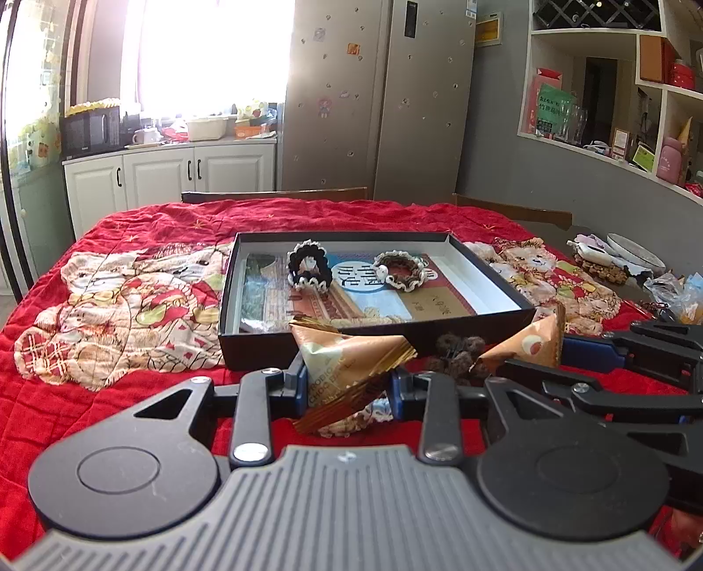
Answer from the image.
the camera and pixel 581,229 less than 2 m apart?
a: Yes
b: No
a
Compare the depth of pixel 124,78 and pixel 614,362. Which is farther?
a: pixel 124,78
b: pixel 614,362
a
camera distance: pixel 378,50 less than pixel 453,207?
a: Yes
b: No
b
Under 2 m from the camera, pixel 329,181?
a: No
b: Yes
b
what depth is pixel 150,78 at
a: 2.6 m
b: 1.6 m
b
